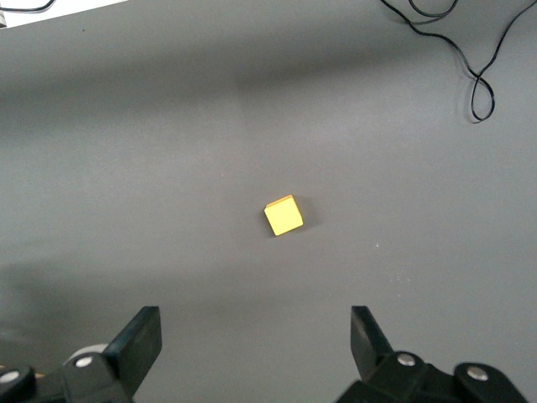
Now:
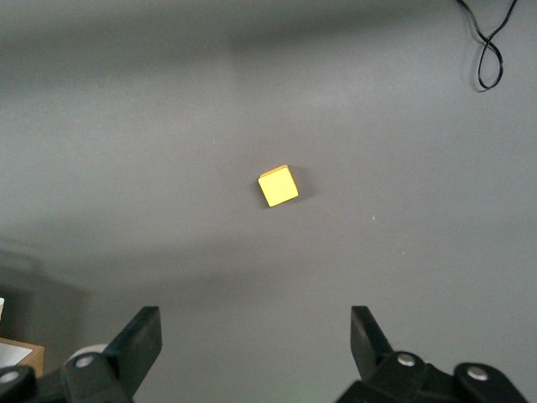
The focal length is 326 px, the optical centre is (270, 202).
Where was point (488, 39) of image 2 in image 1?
[479, 75]
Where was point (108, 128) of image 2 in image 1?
[123, 163]
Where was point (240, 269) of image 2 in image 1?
[247, 297]
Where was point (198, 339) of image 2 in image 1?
[206, 369]
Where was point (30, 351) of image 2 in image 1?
hidden
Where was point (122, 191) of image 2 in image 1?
[135, 222]
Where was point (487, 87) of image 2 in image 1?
[481, 119]
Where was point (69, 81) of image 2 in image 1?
[88, 120]
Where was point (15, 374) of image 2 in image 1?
on the gripper
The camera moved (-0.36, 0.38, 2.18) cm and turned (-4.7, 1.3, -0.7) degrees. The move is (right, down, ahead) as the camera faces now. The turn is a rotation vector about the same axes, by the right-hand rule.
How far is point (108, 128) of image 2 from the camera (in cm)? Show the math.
Same point in image 1: (123, 163)
Lens distortion: small
Without the rotation = (123, 163) rotated by (4.7, -1.3, 0.7) degrees = (113, 133)
Parallax in x = 113 - 108 = 5 px, too small to triangulate
Depth by eye ~ 56.5 cm
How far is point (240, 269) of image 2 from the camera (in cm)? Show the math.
Same point in image 1: (247, 297)
Lens distortion: small
Without the rotation = (247, 297) rotated by (4.7, -1.3, 0.7) degrees = (239, 268)
Parallax in x = 239 - 240 = -1 px, too small to triangulate
Depth by eye ~ 61.0 cm
